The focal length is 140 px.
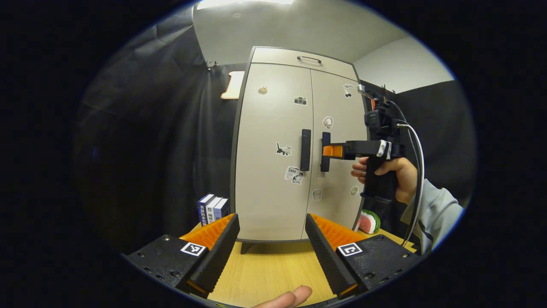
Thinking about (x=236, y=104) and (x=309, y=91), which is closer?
(x=309, y=91)

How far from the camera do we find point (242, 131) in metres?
0.426

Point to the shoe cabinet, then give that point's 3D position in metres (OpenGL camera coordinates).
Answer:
(299,146), at (0.086, 0.037, -0.441)

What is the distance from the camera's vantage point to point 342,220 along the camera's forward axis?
452mm

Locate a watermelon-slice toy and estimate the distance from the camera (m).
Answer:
(368, 221), 0.567 m

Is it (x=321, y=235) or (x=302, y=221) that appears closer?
(x=321, y=235)

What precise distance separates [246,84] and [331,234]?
1.732 ft

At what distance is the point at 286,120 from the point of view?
0.439m

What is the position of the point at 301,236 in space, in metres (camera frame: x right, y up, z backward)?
(0.114, -0.365, -0.453)

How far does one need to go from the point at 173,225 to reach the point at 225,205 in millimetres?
405

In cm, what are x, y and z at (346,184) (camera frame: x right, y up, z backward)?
(27.5, -12.2, -45.2)

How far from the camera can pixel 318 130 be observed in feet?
1.468

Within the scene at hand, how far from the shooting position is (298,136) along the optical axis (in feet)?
1.448

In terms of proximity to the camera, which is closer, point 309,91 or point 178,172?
point 309,91

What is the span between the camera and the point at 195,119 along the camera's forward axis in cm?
81.3

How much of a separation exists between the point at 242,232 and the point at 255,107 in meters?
0.519

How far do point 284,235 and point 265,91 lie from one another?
0.614 meters

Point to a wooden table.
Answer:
(274, 269)

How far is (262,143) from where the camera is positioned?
432 millimetres

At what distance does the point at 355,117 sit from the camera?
0.458 metres
